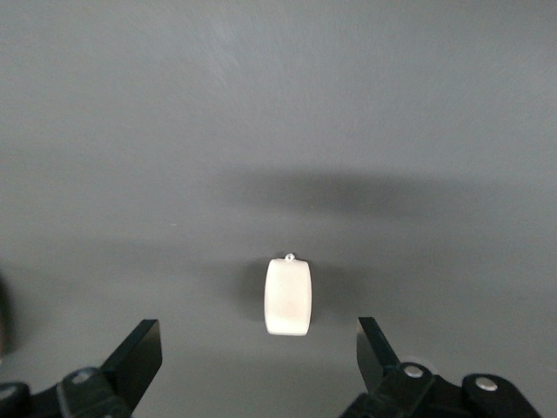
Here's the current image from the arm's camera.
Question: Camera-wise, pixel column 470, row 387 or pixel column 406, row 165, which is closer?
Answer: pixel column 470, row 387

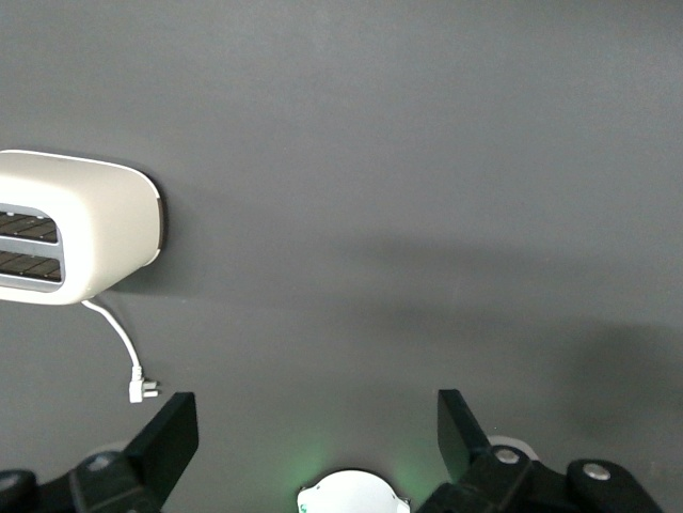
Question: Camera-wise, pixel column 129, row 466 or pixel column 592, row 76, which is closer?
Answer: pixel column 129, row 466

